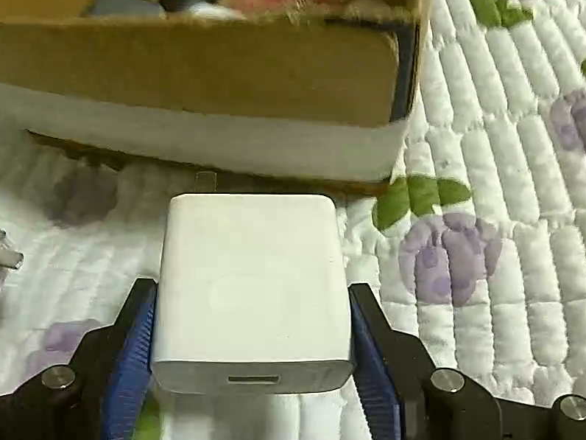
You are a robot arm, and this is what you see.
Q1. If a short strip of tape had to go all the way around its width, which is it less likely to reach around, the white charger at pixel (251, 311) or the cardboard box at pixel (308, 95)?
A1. the cardboard box

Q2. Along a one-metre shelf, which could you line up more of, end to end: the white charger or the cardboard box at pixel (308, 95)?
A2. the white charger

